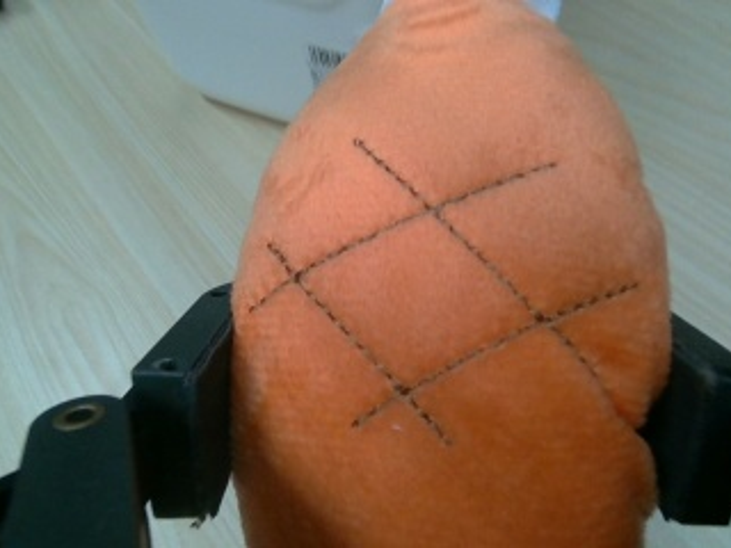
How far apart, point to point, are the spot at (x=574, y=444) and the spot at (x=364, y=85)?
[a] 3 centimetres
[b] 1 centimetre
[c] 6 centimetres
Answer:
c
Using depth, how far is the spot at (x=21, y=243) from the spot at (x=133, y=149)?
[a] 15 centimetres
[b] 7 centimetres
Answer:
b
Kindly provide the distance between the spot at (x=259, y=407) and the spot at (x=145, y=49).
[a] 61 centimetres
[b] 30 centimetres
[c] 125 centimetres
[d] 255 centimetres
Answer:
b
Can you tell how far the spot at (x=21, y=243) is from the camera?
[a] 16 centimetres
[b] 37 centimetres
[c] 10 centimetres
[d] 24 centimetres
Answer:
d
